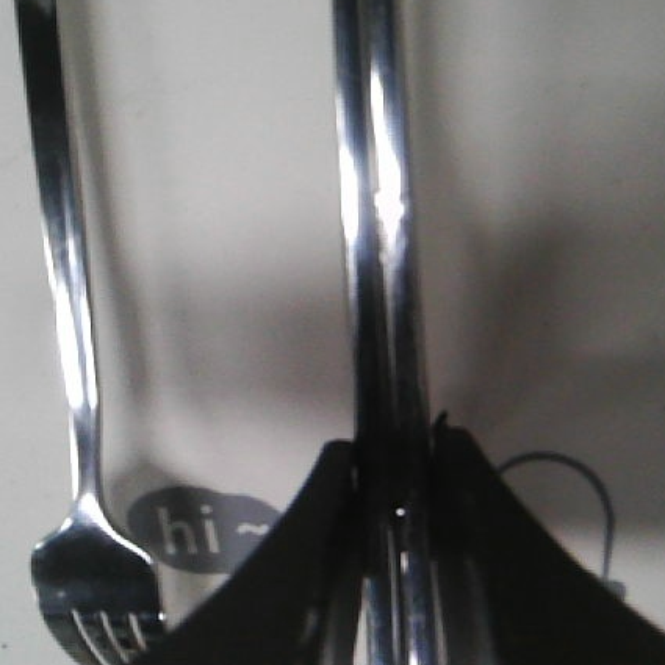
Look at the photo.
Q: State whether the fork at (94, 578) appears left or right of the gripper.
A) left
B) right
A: A
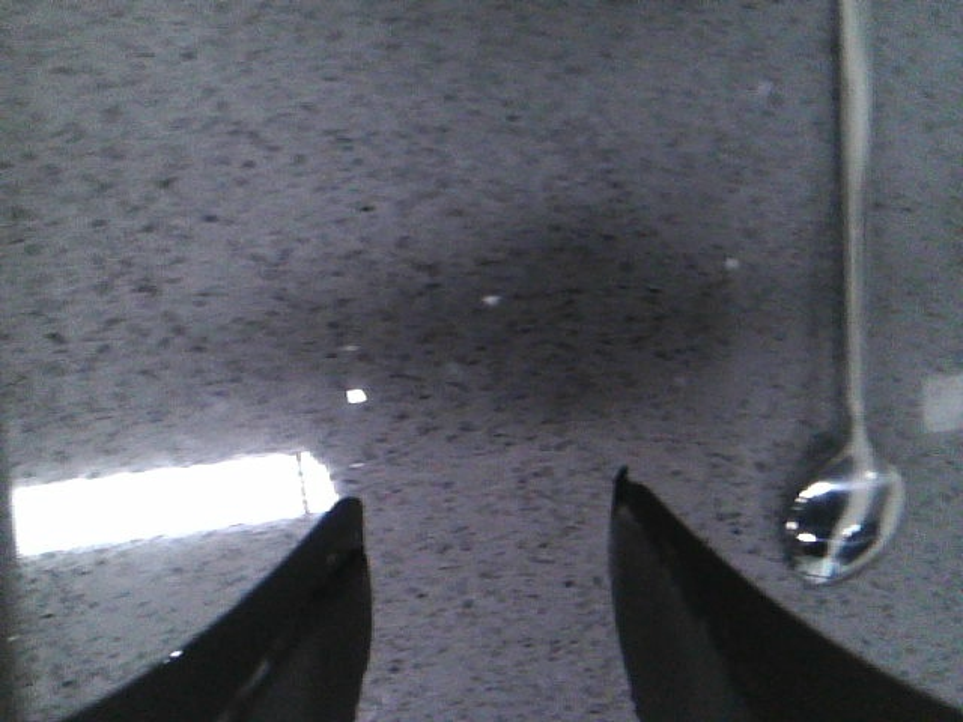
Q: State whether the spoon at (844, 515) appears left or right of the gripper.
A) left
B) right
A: B
